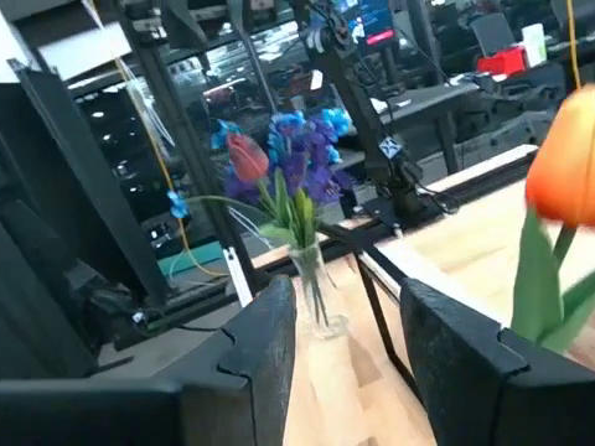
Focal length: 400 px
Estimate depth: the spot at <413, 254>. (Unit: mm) about 424 mm
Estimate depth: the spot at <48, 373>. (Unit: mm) about 2297 mm
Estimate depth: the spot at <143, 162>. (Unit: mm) about 3487 mm
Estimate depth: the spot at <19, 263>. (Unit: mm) about 2320 mm
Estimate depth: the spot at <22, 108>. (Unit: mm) about 2494 mm
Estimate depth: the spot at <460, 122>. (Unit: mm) about 4037 mm
